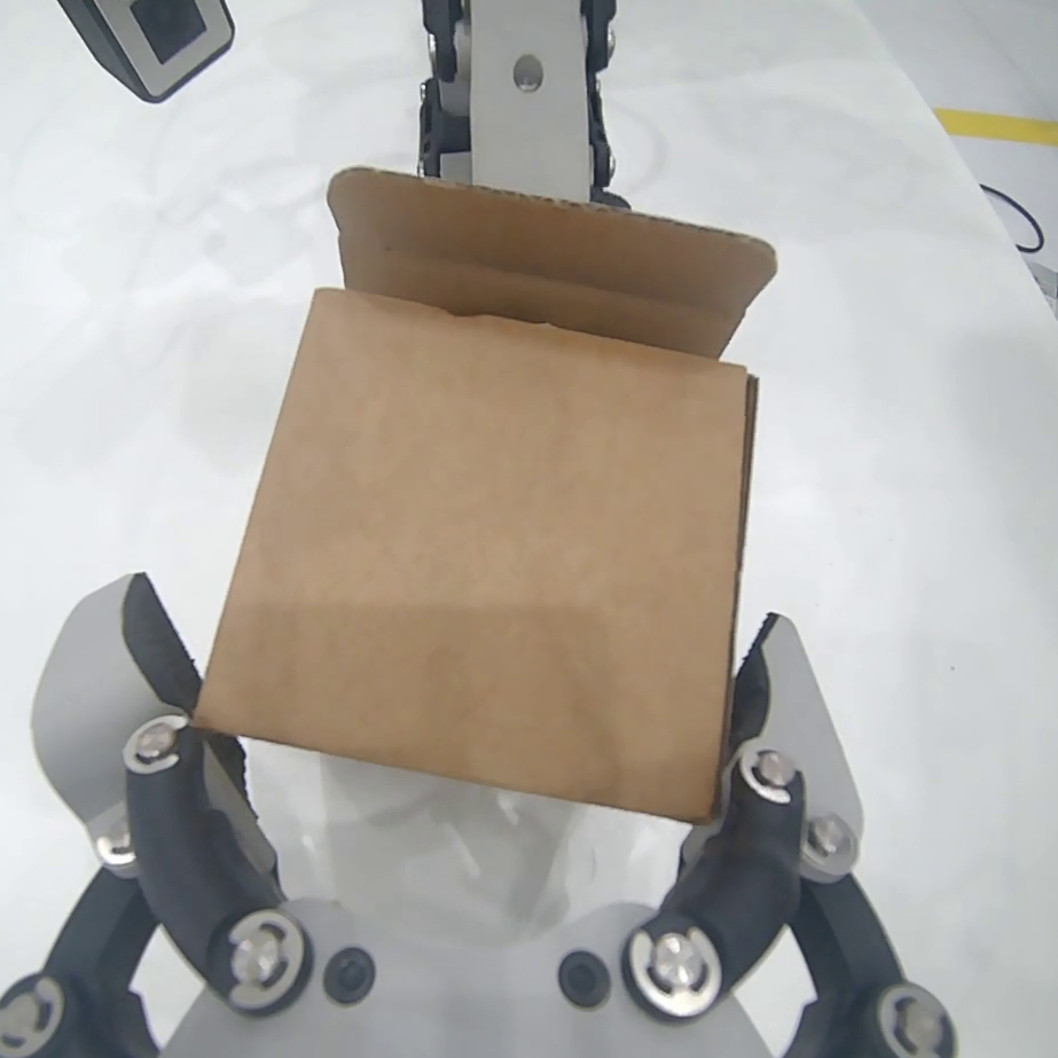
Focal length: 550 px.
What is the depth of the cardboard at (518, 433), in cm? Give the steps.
Physical size ≈ 9.1 cm
Opposite edges: (452, 776), (564, 202)
Apparent size = sqrt((564 - 452)^2 + (776 - 202)^2) = 585 px
Distance = focal length * physical size / apparent size = 550 * 9.1 / 585 = 8.6 cm
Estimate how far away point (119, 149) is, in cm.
23.3
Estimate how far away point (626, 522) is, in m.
0.095
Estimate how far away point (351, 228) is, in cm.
9.3
